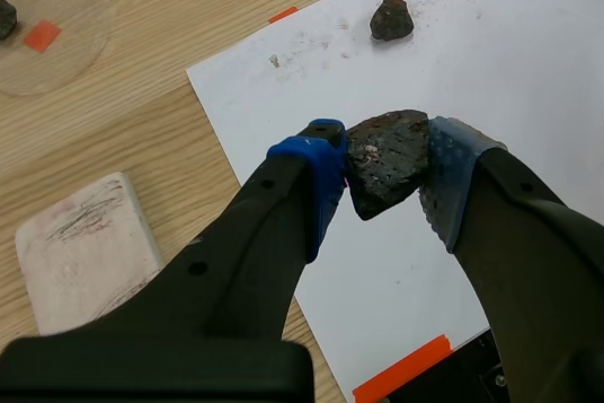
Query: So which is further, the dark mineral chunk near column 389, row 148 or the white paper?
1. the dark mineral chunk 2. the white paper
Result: 2.
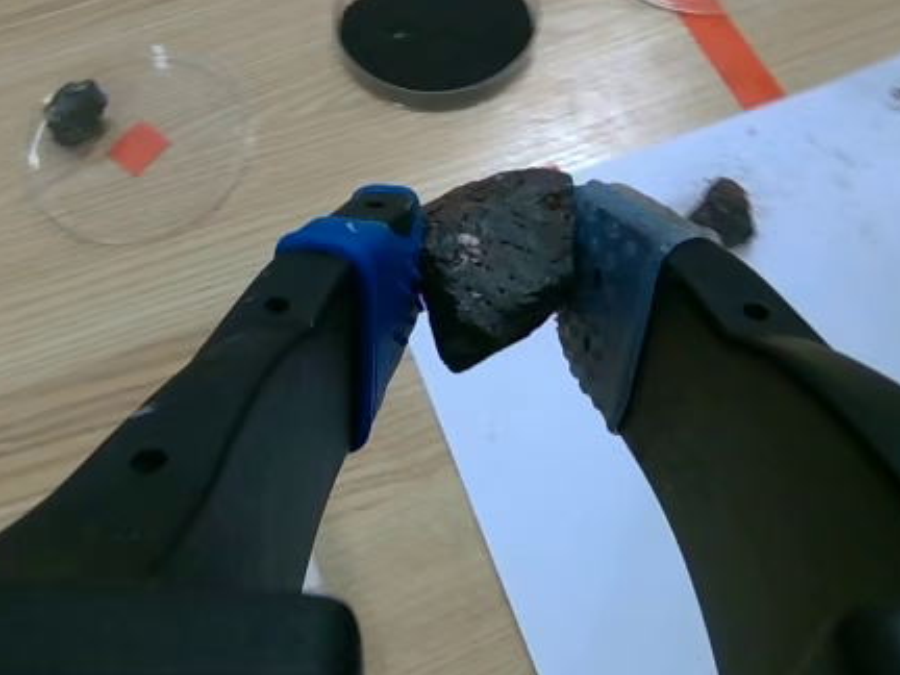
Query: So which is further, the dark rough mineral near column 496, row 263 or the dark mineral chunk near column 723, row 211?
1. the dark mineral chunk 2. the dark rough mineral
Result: 1.
